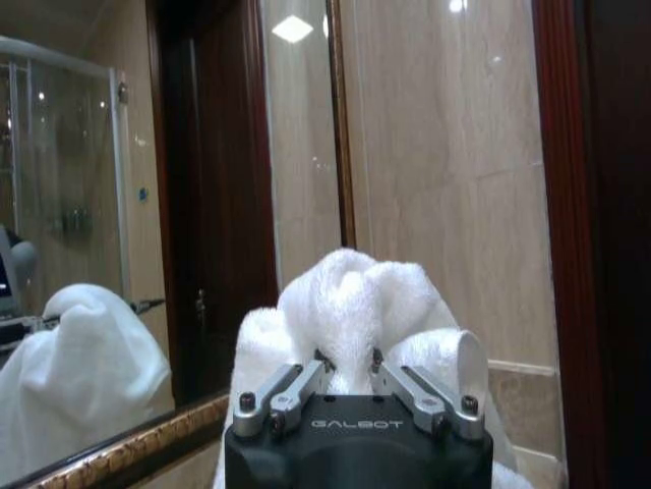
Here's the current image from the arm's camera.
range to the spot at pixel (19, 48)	22.4 inches
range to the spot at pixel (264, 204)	42.9 inches
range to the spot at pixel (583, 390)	22.4 inches
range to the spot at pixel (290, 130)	40.7 inches
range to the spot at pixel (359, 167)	34.7 inches
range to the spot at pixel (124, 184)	67.8 inches
